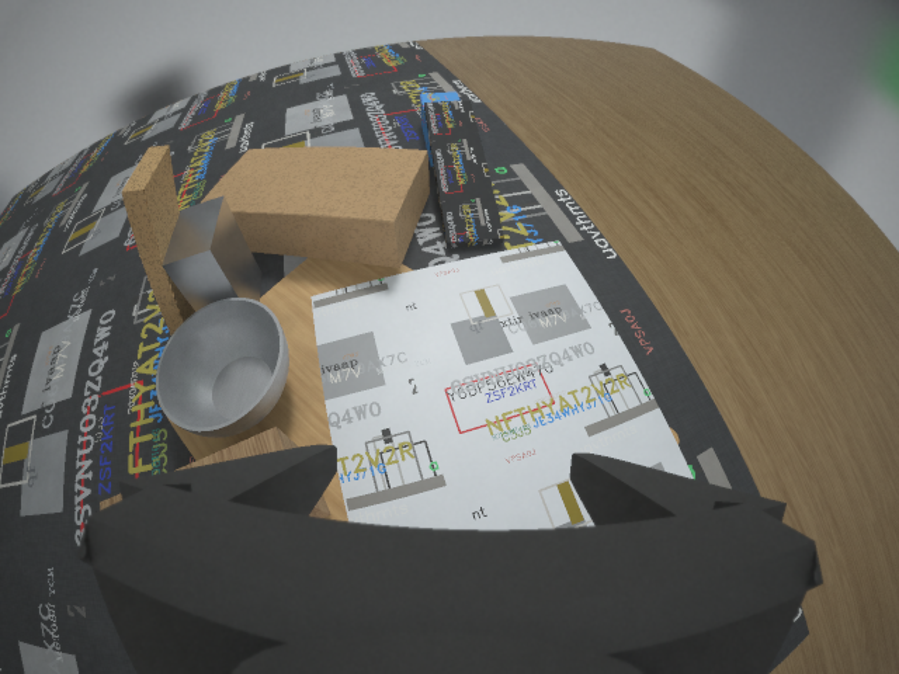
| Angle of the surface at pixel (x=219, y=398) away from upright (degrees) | 89 |
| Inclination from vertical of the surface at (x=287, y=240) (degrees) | 0 |
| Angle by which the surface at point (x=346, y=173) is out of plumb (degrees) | 90 |
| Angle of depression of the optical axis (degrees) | 57 |
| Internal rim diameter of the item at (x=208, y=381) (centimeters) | 8.9 |
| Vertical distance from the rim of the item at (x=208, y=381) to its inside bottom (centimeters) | 3.8 |
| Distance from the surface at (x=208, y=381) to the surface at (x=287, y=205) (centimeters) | 14.6 |
